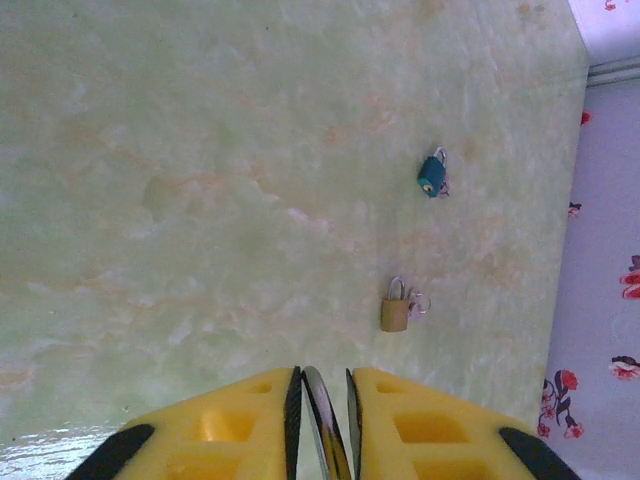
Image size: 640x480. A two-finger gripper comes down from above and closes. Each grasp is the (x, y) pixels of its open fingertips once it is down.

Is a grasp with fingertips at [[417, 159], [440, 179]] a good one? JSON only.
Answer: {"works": true}

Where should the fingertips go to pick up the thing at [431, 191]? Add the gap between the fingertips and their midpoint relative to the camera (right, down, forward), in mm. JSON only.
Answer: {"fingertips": [[411, 198], [444, 157]], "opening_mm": 64, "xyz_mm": [92, -53, 332]}

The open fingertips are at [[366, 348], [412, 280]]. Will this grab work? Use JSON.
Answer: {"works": true}

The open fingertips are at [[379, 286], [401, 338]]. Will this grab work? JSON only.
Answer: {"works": true}

